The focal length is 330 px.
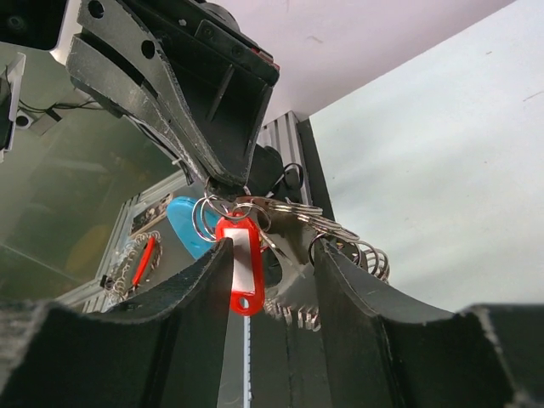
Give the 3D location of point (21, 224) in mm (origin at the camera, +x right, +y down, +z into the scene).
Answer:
(-878, 65, 1136)

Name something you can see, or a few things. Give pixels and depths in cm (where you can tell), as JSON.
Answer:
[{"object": "keyring", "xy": [344, 239]}, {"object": "red-headed key", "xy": [239, 264], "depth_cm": 14.5}]

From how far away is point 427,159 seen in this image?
48.1 cm

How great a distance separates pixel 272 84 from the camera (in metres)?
0.187

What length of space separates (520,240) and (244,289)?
342mm

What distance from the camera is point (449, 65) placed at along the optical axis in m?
0.578

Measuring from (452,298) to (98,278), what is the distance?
75.4 centimetres

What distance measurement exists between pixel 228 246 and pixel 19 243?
1.312 m

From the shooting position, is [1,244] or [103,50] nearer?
[103,50]

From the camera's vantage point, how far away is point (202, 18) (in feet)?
0.581

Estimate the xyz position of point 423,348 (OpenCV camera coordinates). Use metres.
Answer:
(0.020, 0.020, 0.045)

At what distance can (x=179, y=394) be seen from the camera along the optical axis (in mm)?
73

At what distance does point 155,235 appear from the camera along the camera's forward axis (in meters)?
0.751

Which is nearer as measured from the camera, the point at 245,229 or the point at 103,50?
the point at 245,229

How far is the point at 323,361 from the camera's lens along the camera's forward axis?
0.382m

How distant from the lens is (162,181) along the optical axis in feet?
3.037

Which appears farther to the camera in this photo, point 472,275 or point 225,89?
point 472,275

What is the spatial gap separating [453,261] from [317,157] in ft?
1.048
